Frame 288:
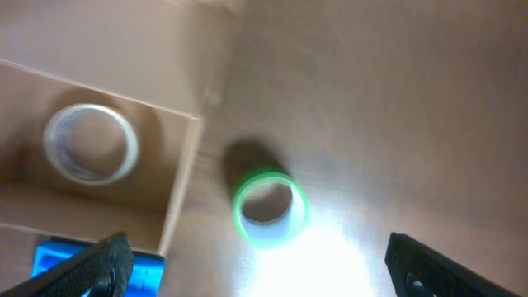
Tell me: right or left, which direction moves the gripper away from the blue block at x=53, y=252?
Right
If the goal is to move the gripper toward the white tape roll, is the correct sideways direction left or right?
Left
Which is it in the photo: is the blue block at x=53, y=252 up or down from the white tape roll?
Down
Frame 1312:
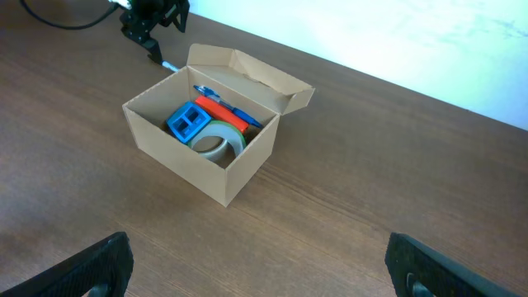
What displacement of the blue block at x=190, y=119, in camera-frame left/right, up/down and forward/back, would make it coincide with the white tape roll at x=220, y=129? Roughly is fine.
4 centimetres right, then 1 centimetre down, then 1 centimetre forward
